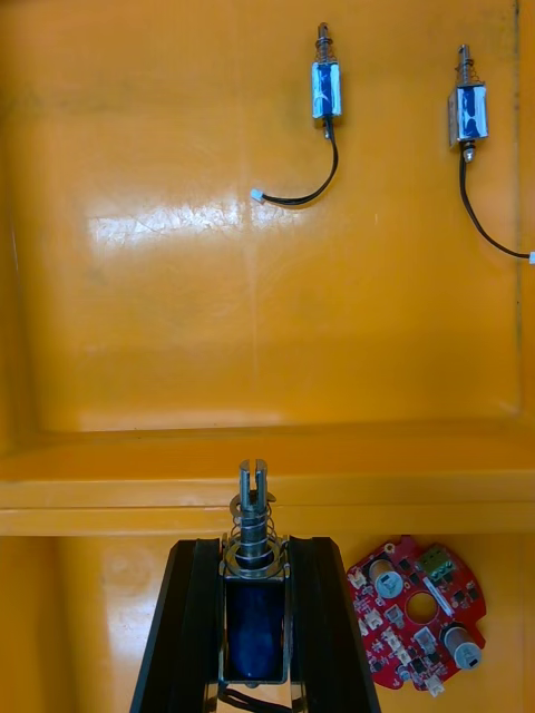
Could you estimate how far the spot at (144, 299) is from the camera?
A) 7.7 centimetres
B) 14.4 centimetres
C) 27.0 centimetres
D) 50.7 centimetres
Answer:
C
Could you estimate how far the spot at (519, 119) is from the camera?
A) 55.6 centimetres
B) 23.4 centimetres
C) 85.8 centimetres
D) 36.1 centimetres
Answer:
B
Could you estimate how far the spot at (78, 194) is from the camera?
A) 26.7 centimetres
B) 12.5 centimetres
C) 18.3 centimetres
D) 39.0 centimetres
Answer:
A
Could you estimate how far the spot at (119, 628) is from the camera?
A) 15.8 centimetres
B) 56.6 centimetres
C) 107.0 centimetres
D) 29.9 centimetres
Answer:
D
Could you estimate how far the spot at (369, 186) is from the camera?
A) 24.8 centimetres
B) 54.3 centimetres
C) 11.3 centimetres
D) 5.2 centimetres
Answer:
A
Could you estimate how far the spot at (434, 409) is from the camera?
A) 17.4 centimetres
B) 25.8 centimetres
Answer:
B
